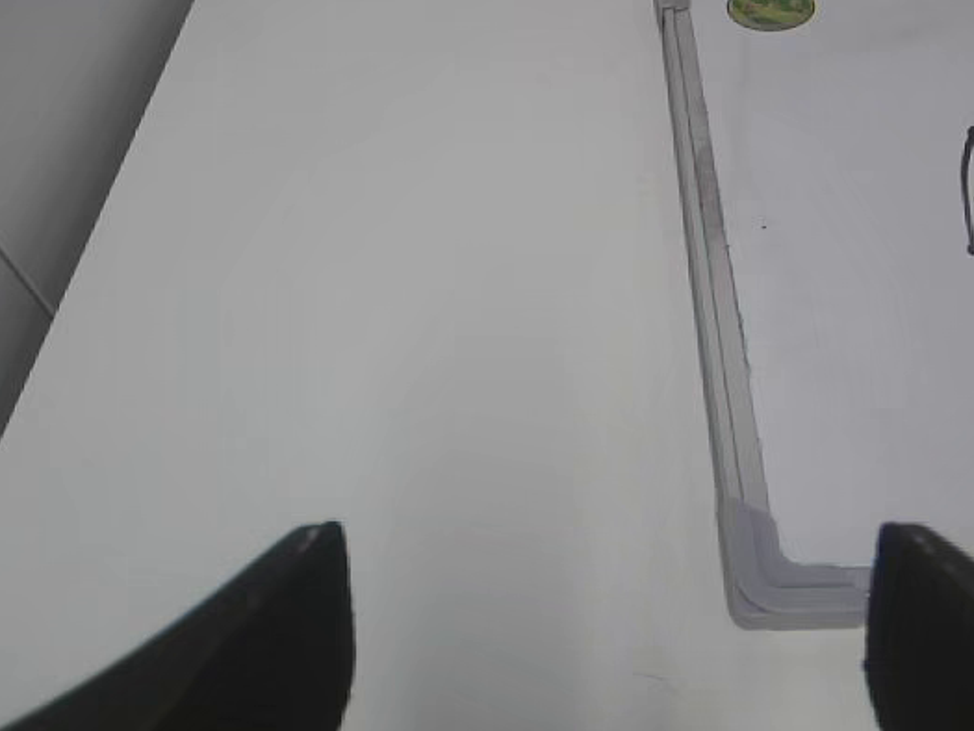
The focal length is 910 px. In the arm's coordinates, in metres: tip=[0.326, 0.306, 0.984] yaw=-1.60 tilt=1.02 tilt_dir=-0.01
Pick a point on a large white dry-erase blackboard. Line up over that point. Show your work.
Large white dry-erase blackboard: at (954, 333)
Spot straight below the gripper: below the picture
Error right in the picture ≈ 0.162 m
Error up in the picture ≈ 0.217 m
Picture right, in the arm's axes = (cos(yaw), sin(yaw)) = (cos(-1.60), sin(-1.60)) = (-0.029, -1.000)
Picture up, in the arm's axes = (-sin(yaw), cos(yaw)) = (1.000, -0.029)
Move = error right × picture right + error up × picture up = 0.162 × (-0.029, -1.000) + 0.217 × (1.000, -0.029) = (0.212, -0.168) m
New position = tip + move = (0.326, 0.306) + (0.212, -0.168) = (0.538, 0.138) m
Length of the move = √(0.212² + (-0.168)²) = 0.270 m
Already lined up (within 0.02 m)? 0.270 ≥ 0.02, so no
